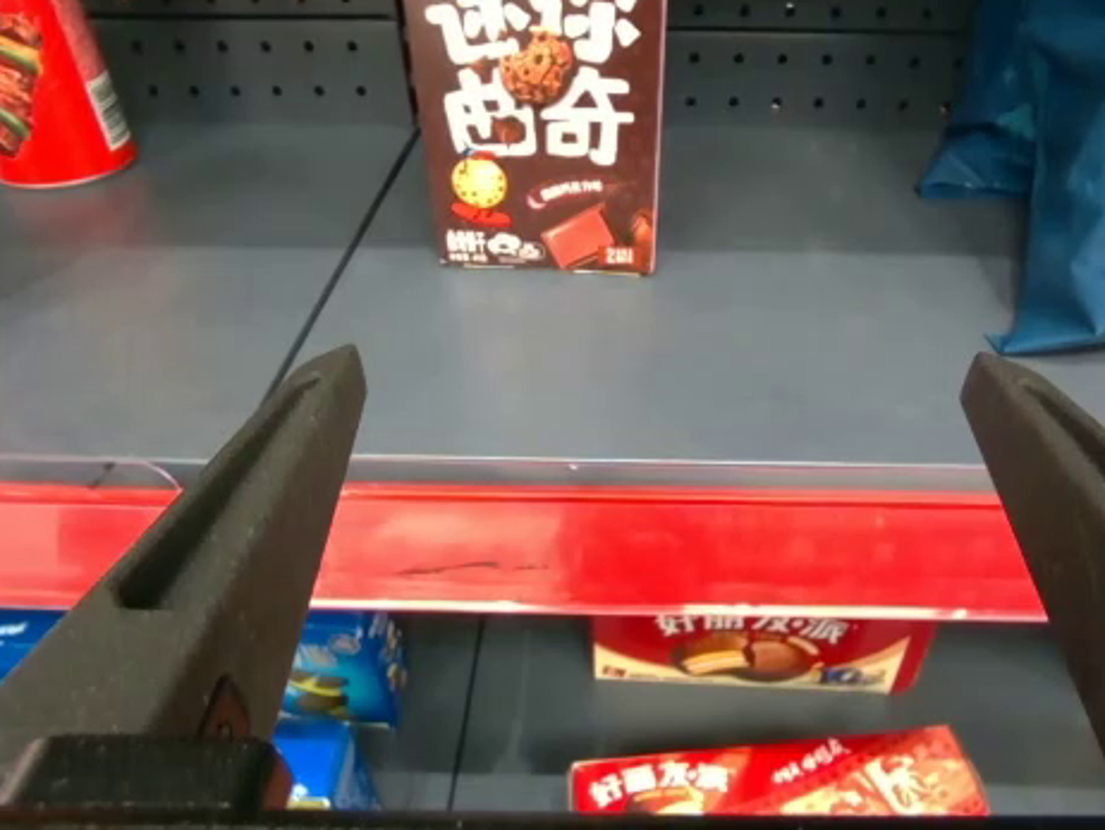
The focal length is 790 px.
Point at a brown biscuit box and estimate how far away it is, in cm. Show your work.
Location: (534, 39)
Endpoints: (422, 121), (658, 121)
Span in the image = 658 - 422 = 236 px
Physical span ~ 9.1 cm
Depth = focal length * physical span / span in the image = 790 * 9.1 / 236 = 30.5 cm
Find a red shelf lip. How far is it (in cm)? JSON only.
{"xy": [443, 546], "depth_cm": 23.6}
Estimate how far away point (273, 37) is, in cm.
44.0
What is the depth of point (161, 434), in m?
0.254
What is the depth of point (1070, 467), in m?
0.098
